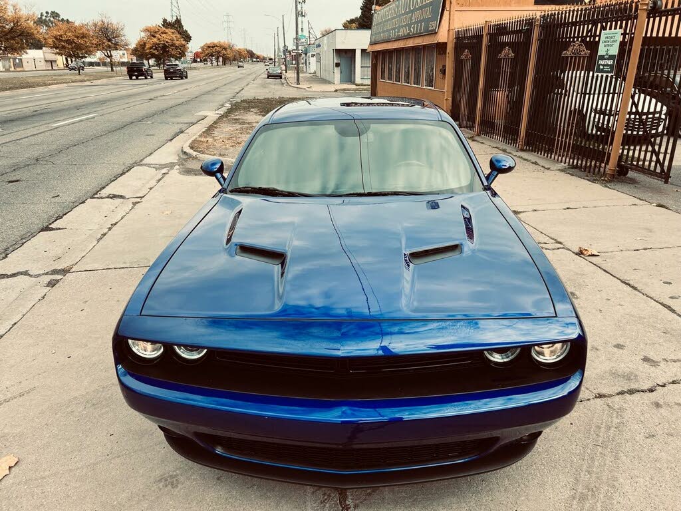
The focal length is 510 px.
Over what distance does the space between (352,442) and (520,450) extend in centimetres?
73

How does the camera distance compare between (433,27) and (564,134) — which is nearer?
(564,134)

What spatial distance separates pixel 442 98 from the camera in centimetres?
1582

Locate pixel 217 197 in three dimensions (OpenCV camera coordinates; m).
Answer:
(-0.81, -0.38, 3.34)

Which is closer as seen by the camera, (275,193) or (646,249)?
(275,193)

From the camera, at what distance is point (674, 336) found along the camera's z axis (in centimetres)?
351

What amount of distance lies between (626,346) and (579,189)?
4922 millimetres

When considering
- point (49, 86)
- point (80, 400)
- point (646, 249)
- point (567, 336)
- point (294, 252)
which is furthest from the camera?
point (49, 86)

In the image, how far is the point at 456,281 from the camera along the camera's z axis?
213cm

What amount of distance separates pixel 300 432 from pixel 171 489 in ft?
2.92

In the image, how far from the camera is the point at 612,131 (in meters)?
8.06

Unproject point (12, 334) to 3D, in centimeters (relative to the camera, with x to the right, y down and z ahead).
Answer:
(-239, 57, 369)

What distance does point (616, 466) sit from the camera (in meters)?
2.40

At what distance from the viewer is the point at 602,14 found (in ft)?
26.0

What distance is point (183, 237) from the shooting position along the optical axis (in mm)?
2742

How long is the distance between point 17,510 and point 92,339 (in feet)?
5.03

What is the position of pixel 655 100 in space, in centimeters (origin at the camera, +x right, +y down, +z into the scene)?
(475, -233, 762)

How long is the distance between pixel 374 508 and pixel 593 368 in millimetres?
1765

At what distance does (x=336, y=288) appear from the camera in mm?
2066

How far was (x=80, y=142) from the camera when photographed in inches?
476

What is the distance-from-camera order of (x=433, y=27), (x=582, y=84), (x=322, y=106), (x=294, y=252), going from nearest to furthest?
(x=294, y=252), (x=322, y=106), (x=582, y=84), (x=433, y=27)

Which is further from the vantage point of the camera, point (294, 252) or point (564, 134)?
point (564, 134)

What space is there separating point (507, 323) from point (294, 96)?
27.2m
